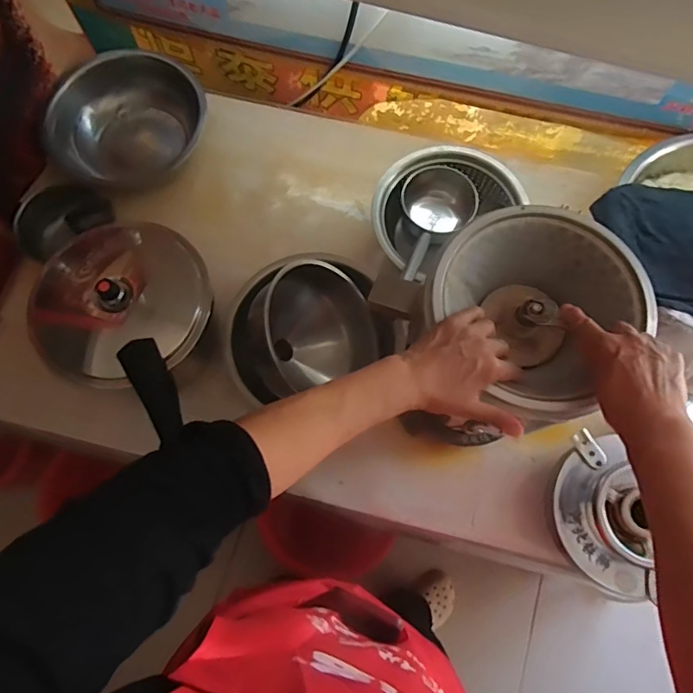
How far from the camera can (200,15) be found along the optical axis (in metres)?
1.028

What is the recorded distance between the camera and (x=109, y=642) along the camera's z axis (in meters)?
0.246

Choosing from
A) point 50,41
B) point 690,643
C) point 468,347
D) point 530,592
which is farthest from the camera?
point 530,592

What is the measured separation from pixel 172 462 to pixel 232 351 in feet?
1.706

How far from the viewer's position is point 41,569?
0.850 ft

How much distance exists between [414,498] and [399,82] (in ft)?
2.774

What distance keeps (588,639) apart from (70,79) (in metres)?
1.864

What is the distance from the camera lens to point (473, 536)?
881mm

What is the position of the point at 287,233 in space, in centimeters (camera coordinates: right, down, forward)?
(-12.8, -24.4, 107.7)

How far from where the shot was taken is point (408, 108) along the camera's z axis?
111.0 centimetres

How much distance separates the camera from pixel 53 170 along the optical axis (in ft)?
3.387

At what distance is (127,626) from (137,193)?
97.5 cm

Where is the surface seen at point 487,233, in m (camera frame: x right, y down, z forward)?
(0.161, -0.128, 0.567)

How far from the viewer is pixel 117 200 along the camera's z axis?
3.411 ft

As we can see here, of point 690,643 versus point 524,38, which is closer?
point 690,643

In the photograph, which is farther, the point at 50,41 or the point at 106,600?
the point at 50,41

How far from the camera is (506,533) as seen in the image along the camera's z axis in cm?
88.7

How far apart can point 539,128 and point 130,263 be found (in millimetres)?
895

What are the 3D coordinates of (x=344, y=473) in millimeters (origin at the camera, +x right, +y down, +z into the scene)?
(-4, 234, 916)

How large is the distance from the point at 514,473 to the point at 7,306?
3.382ft

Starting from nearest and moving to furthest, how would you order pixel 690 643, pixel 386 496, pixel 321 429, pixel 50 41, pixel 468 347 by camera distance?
pixel 690 643
pixel 321 429
pixel 468 347
pixel 386 496
pixel 50 41

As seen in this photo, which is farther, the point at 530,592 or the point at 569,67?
the point at 530,592

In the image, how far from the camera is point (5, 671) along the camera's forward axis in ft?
0.700
